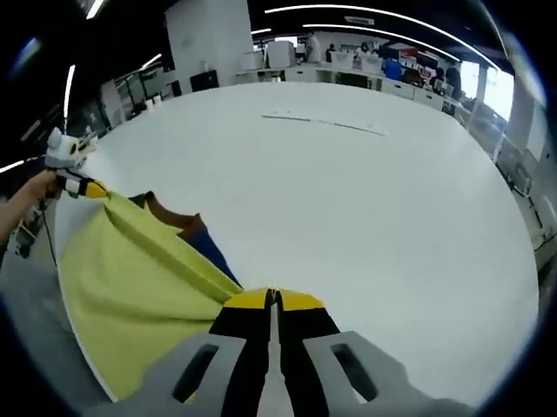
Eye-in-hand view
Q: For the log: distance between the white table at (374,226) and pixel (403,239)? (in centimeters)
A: roughly 3.5 cm
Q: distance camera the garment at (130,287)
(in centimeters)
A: roughly 13.1 cm
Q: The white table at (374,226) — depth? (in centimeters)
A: roughly 16.8 cm
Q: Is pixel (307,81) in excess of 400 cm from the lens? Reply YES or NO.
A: NO
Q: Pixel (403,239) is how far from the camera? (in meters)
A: roughly 0.152 m
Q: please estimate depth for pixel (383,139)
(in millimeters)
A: roughly 294 mm
